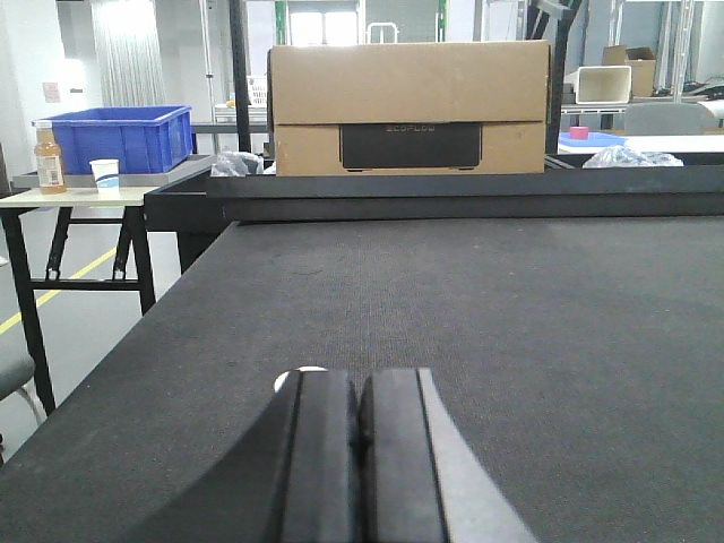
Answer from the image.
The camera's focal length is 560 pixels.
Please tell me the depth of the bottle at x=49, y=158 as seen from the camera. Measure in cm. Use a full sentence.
Measured from the camera, the bottle at x=49, y=158 is 135.9 cm away.
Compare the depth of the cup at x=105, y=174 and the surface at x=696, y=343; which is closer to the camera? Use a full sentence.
Of the cup at x=105, y=174 and the surface at x=696, y=343, the camera is closer to the surface at x=696, y=343.
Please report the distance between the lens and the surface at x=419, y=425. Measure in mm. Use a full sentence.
From the lens, the surface at x=419, y=425 is about 90 mm away.
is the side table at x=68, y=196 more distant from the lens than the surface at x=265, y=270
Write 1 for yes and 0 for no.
1
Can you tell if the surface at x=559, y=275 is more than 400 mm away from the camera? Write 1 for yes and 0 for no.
1
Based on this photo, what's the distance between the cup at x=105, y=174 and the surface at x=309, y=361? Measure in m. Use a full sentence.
Going straight from the cup at x=105, y=174 to the surface at x=309, y=361 covers 1.046 m.
